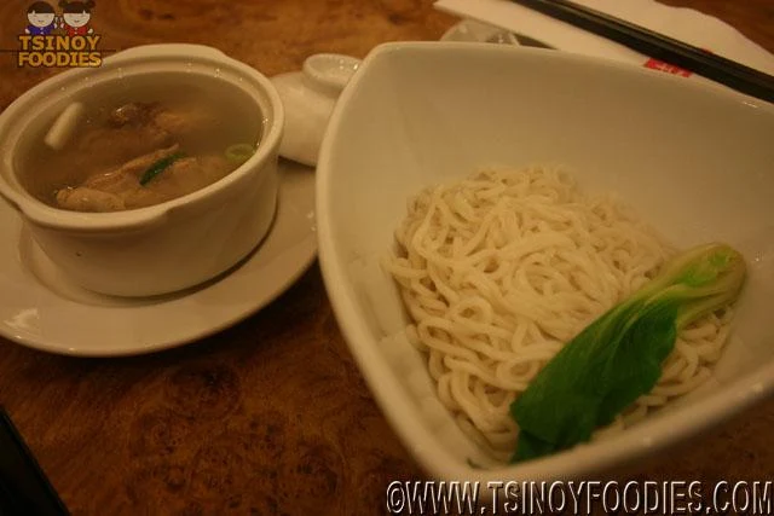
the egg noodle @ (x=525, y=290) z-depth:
37.8 cm
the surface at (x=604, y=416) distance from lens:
32.4 cm
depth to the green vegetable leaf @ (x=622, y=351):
33.1 cm
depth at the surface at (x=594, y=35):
50.1 cm
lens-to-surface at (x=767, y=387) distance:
28.3 cm
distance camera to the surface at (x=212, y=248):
39.6 cm
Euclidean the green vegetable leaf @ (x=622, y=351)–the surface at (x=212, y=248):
17.6 cm
